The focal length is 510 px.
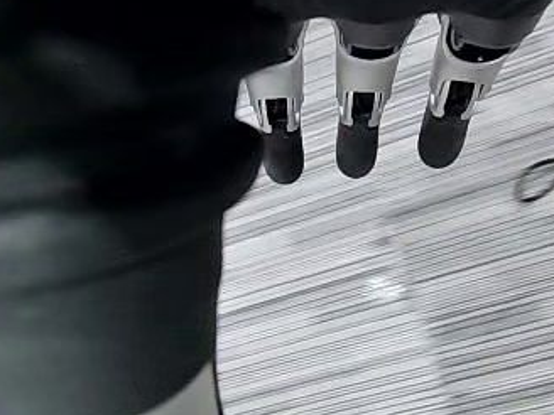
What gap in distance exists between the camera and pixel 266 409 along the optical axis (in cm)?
53.9

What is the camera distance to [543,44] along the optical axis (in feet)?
1.78

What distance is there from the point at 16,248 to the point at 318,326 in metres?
0.51

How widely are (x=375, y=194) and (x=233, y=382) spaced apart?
25.7 cm

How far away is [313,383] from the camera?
0.53m

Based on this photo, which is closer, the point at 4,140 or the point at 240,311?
the point at 4,140

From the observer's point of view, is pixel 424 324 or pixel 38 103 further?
pixel 424 324

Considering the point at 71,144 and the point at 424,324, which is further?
the point at 424,324

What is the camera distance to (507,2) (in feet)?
0.28

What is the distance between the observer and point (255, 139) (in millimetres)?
64

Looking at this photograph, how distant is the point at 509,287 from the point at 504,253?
34 mm

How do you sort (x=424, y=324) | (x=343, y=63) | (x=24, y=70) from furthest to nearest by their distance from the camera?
(x=424, y=324)
(x=343, y=63)
(x=24, y=70)

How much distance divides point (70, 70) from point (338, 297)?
1.703 feet

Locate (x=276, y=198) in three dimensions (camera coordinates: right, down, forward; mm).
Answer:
(0, -10, 600)

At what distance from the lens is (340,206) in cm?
57.1

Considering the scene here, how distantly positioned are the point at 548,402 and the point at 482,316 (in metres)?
0.10

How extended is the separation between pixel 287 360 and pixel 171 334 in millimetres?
505

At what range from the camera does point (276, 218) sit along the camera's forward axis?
593mm

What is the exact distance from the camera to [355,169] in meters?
0.18

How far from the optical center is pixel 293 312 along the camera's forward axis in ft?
1.82

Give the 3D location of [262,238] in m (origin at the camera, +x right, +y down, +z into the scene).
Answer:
(-0.016, 0.037, 0.592)

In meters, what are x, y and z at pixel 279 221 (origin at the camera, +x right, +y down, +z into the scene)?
(0.004, 0.017, 0.591)

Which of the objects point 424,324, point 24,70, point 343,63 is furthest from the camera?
point 424,324
